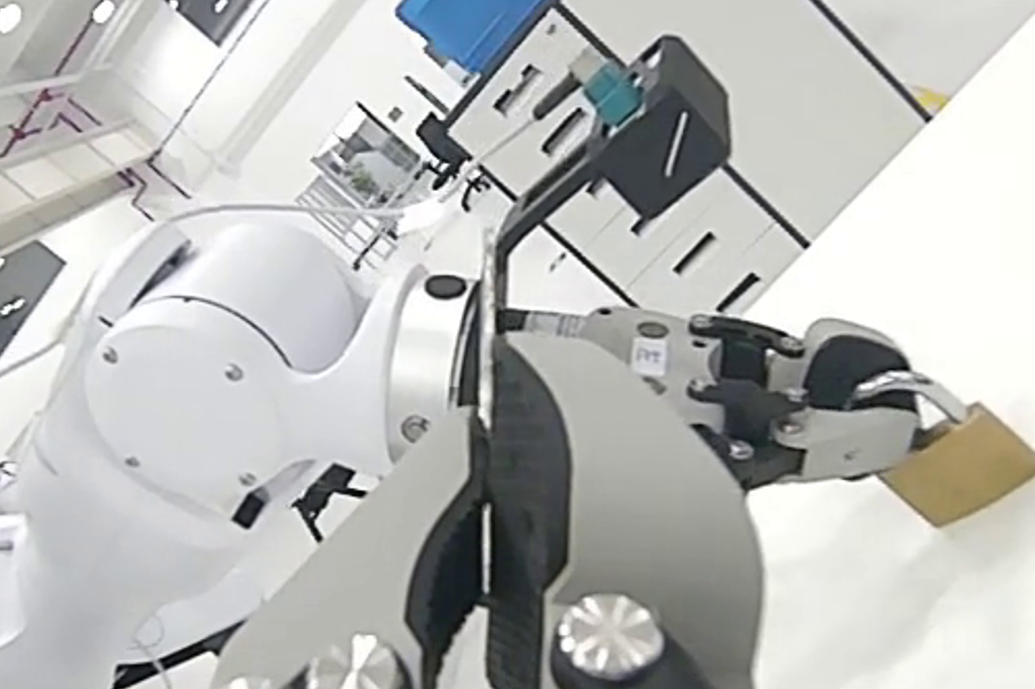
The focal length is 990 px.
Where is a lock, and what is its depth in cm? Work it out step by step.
Pixel: (971, 468)
Endpoints: (909, 506), (1016, 435)
Apparent size = √((1016 − 909)² + (506 − 435)²) = 128 px
Real size ≈ 4.3 cm
Distance = focal length × real size ÷ apparent size = 990 × 4.3 ÷ 128 = 33.3 cm
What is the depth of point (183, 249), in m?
0.374
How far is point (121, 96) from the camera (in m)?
6.267
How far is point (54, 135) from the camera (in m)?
6.293
